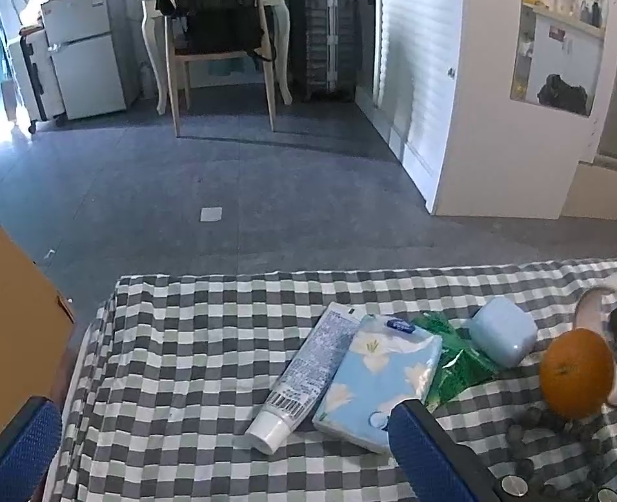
[request] Depth of pixel (507, 243) from the viewer?
[reply] About 1215 millimeters.
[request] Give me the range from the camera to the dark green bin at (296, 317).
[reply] I can't answer that: there isn't a dark green bin in the photo.
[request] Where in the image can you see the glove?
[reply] I can't tell, because I don't see any glove.
[request] Locate the checked cloth and estimate the distance from the camera (mm).
[reply] (213, 491), 172 millimeters
[request] Am I right that pixel (484, 84) is closer to the camera than pixel (174, 335), or not? (yes/no)
[reply] No.
